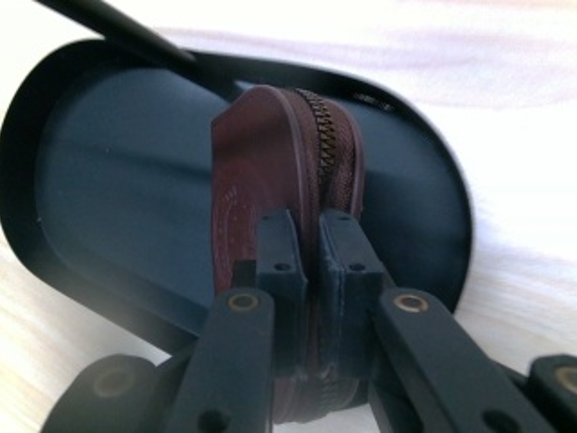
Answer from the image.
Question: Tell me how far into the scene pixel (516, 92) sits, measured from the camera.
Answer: approximately 6.7 in

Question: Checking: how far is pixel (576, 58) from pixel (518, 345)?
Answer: approximately 4.7 in

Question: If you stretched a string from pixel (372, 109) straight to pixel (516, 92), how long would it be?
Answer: approximately 2.4 in

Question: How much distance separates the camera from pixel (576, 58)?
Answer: approximately 6.5 in

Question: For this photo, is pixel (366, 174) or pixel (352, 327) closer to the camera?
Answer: pixel (352, 327)

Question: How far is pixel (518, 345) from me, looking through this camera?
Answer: approximately 6.5 in

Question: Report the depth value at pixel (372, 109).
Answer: approximately 7.4 in

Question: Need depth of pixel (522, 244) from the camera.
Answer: approximately 6.6 in

